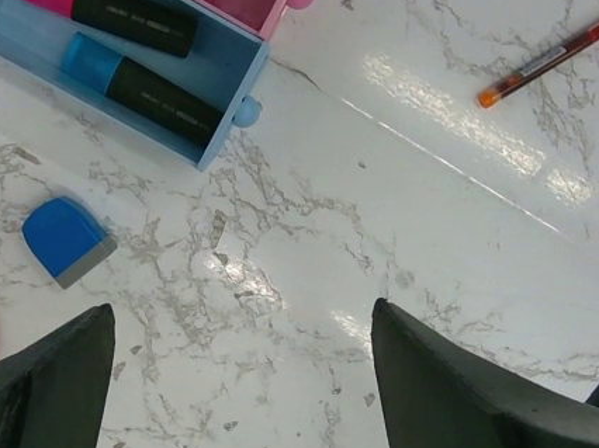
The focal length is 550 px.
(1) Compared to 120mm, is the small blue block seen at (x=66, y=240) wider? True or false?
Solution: False.
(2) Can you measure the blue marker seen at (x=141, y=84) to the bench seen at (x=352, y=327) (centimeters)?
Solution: 21.7cm.
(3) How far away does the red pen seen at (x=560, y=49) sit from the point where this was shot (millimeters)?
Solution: 345mm.
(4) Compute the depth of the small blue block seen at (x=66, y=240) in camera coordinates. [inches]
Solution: 14.1in.
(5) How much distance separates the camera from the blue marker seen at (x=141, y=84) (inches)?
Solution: 13.3in.
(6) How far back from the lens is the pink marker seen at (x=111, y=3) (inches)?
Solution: 12.9in.
